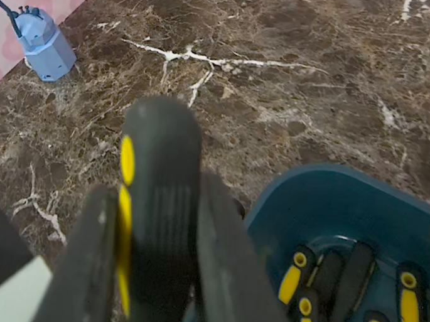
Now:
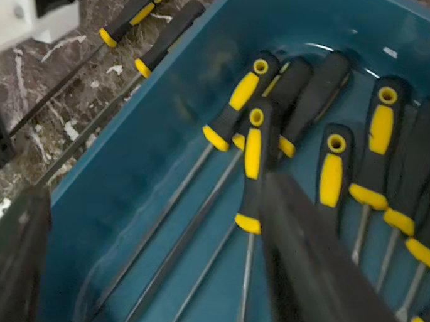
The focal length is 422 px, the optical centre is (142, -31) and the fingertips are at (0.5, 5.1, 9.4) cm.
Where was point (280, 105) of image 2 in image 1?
[323, 294]
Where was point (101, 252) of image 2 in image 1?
out of view
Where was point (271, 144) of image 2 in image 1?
out of view
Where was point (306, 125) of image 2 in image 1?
[348, 313]
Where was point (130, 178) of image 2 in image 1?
out of view
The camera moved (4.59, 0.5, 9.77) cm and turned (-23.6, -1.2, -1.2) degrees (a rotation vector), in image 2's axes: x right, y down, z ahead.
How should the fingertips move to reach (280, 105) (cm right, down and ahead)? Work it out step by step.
Same point in image 1: (323, 294)
Lens distortion: small, but non-square pixels can throw off triangulation
Estimated depth ≈ 23.6 cm
Right of the camera ≈ 7.8 cm
Down from the camera ≈ 7.1 cm
Offset = (right, down, depth) - fingertips = (7.8, 7.1, 23.6) - (0.5, 5.1, 9.4) = (7.3, 2.0, 14.2) cm
If I closed now, would that point be between the fingertips? no
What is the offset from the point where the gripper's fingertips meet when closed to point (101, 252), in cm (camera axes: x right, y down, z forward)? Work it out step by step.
Same point in image 1: out of view, so can't triangulate
Estimated depth ≈ 24.2 cm
Right of the camera ≈ -2.3 cm
Down from the camera ≈ 15.1 cm
Offset = (right, down, depth) - fingertips = (-2.3, 15.1, 24.2) - (0.5, 5.1, 9.4) = (-2.8, 10.0, 14.8) cm
If I closed now, would that point be between the fingertips? no
